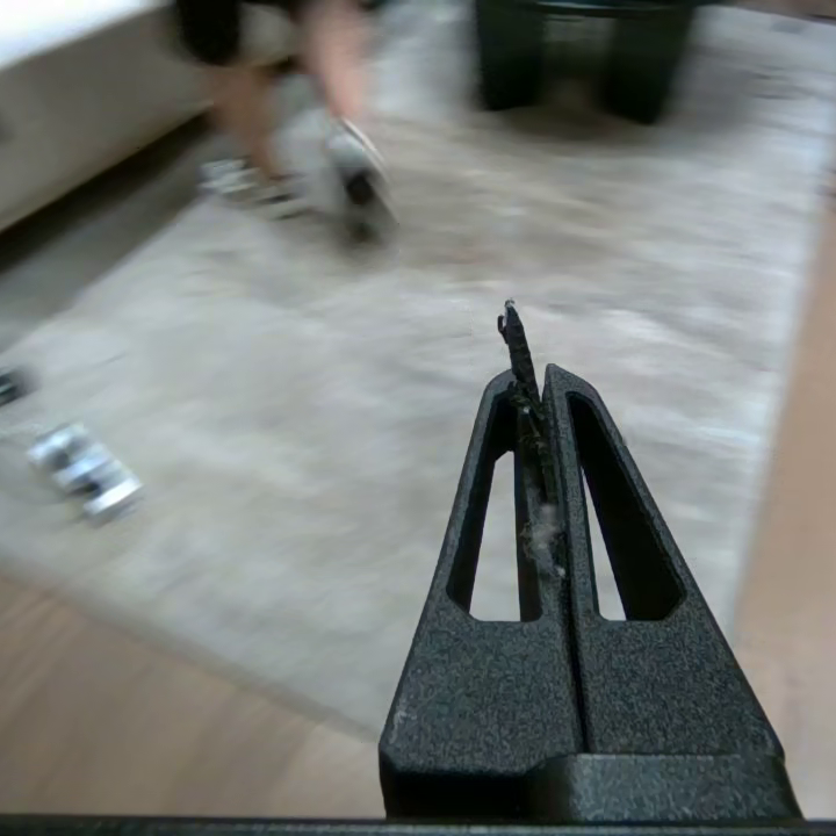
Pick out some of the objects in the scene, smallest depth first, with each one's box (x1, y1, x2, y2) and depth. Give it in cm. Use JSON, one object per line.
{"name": "white power strip", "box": [29, 424, 142, 522], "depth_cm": 123.5}
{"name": "black plastic bin", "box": [475, 0, 697, 124], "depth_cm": 203.3}

